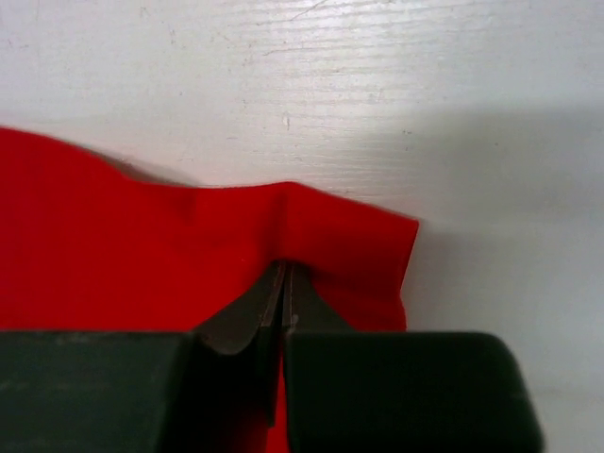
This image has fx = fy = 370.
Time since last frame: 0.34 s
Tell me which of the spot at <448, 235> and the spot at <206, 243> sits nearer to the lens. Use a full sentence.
Looking at the spot at <448, 235> and the spot at <206, 243>, the camera sits closer to the spot at <448, 235>.
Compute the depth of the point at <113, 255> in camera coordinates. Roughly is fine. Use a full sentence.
Relative to the camera, the point at <113, 255> sits at a depth of 166 mm.
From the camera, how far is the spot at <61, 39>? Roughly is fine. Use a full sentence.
The camera sees the spot at <61, 39> at a depth of 143 mm.
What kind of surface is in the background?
It is a whitish surface with faint streaks that look like wood grain.
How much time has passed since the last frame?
0.34 s
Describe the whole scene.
A piece of red cloth lies on a pale, faintly streaked surface. The dark jaws of a gripper reach in from the bottom edge and meet over the cloth. A soft shadow falls across the right side of the surface.
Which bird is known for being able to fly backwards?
The hummingbird
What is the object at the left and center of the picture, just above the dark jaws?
It is a piece of red fabric.
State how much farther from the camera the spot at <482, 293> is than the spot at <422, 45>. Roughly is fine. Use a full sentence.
Relative to the spot at <422, 45>, the spot at <482, 293> is further back by 22 mm.
